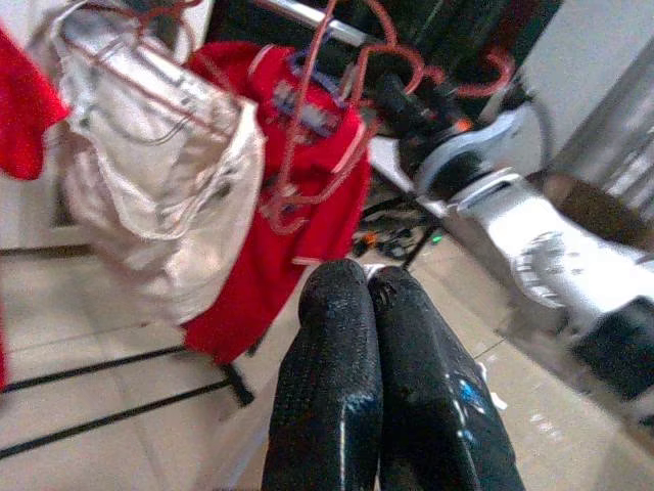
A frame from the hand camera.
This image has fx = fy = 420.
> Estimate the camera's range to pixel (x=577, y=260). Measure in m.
Estimated at 0.246 m.
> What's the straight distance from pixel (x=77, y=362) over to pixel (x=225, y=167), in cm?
My estimate is 63.1 cm.
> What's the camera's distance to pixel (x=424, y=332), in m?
0.068 m from the camera.
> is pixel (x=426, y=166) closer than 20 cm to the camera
nope
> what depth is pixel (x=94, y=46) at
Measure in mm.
Estimated at 517 mm.
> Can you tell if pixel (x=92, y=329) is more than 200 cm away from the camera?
nope
